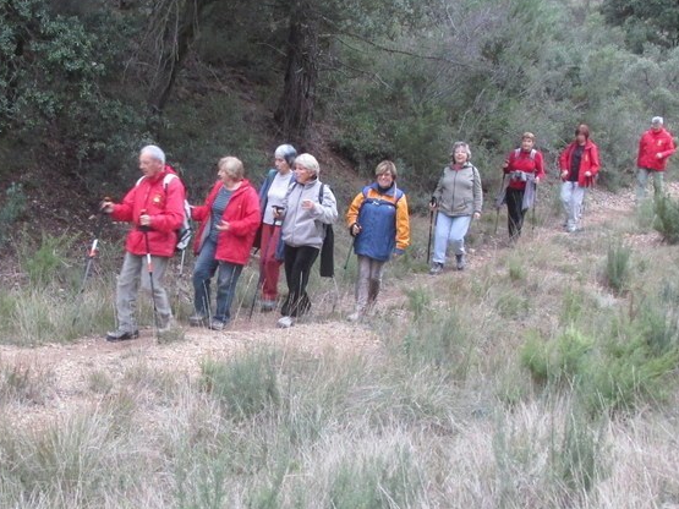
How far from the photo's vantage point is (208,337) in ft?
29.1

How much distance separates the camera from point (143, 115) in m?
14.1

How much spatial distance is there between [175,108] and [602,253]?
264 inches

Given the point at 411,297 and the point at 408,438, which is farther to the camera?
the point at 411,297

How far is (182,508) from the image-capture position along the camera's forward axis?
4115 mm

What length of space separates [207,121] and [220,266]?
7068mm

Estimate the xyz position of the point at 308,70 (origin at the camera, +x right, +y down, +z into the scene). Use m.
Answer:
(-0.52, -3.04, 17.06)

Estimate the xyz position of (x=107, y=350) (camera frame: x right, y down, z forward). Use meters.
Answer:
(-1.89, 0.78, 8.22)

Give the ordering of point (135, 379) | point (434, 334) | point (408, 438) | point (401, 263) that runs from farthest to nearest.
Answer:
point (401, 263), point (434, 334), point (135, 379), point (408, 438)

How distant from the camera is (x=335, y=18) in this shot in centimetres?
1435

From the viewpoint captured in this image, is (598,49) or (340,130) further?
(598,49)

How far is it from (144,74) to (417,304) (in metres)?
6.39

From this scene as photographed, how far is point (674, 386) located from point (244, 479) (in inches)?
133

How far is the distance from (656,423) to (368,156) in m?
12.6

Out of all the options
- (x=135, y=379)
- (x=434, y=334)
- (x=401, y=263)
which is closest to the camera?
(x=135, y=379)

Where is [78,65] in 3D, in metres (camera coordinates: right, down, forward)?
(-3.23, -2.35, 12.53)

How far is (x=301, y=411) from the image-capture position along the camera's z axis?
6.25 m

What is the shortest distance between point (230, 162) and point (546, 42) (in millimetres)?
13038

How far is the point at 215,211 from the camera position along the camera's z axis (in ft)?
30.3

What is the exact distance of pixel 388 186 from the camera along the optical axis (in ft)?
32.2

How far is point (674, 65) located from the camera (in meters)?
25.0

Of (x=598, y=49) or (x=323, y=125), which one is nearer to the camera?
(x=323, y=125)

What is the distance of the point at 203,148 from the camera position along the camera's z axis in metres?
15.1
